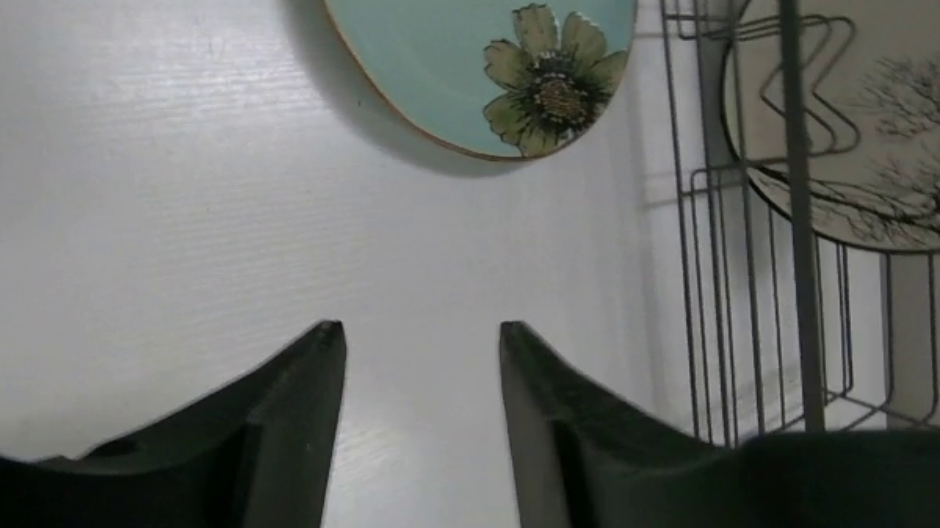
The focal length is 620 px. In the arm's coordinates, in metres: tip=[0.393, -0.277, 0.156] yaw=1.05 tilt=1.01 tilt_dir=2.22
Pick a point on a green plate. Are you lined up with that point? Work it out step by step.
Green plate: pixel (456, 5)
Spot straight below the gripper: (258, 302)
Gap right in the picture: about 0.099 m
Gap up in the picture: about 0.150 m
Picture right, in the arm's axes = (cos(yaw), sin(yaw)) = (cos(1.05), sin(1.05)) = (0.498, 0.867)
Picture up, in the arm's axes = (-sin(yaw), cos(yaw)) = (-0.867, 0.498)
Move = gap right * picture right + gap up * picture up = 0.099 * (0.498, 0.867) + 0.150 * (-0.867, 0.498) = (-0.081, 0.161) m
New position = tip + move = (0.393, -0.277) + (-0.081, 0.161) = (0.312, -0.116) m
Distance to move = sqrt((-0.081)^2 + 0.161^2) = 0.180 m
Lined up (within 0.02 m)? 0.180 >= 0.02, so no
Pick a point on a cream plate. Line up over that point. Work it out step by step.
Cream plate: pixel (845, 115)
Spot straight below the gripper: (258, 302)
Gap right in the picture: about 0.337 m
Gap up in the picture: about 0.108 m
Picture right, in the arm's axes = (cos(yaw), sin(yaw)) = (cos(1.05), sin(1.05)) = (0.498, 0.867)
Picture up, in the arm's axes = (-sin(yaw), cos(yaw)) = (-0.867, 0.498)
Move = gap right * picture right + gap up * picture up = 0.337 * (0.498, 0.867) + 0.108 * (-0.867, 0.498) = (0.074, 0.346) m
New position = tip + move = (0.393, -0.277) + (0.074, 0.346) = (0.467, 0.069) m
Distance to move = sqrt(0.074^2 + 0.346^2) = 0.354 m
Lined up before the move (within 0.02 m)? 0.354 >= 0.02, so no
